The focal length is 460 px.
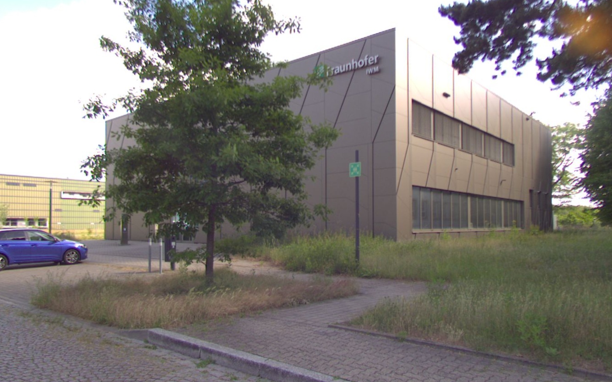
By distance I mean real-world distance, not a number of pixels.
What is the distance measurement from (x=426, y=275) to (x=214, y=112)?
6.84 metres

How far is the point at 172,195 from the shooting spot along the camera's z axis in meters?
8.42

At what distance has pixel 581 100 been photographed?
985 cm

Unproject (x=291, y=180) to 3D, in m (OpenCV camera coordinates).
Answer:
(-0.28, -0.18, 8.45)

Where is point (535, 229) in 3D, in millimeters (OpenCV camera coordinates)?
(16925, 2776, 34233)

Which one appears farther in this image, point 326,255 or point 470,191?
point 470,191

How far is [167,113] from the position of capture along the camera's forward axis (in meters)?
8.63

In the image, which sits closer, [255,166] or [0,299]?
[255,166]

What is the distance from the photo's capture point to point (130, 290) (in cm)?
984

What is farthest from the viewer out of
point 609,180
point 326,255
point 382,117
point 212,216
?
point 609,180

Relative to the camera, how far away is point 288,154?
9.18m

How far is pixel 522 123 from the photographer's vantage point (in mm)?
36634

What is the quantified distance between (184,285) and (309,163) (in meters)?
3.86

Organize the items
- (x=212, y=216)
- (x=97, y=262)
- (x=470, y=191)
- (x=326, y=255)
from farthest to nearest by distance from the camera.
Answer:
1. (x=470, y=191)
2. (x=97, y=262)
3. (x=326, y=255)
4. (x=212, y=216)

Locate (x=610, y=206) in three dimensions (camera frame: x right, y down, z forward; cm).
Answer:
(2814, 149, 4341)

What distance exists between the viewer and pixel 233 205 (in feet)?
29.1

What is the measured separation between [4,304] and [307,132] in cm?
731

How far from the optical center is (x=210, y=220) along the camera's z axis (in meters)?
9.71

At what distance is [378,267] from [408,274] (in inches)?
48.8

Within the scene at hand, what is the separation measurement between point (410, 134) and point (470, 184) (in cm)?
756

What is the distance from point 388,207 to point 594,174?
36310mm

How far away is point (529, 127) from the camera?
38480mm

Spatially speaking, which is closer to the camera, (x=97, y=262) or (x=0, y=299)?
(x=0, y=299)
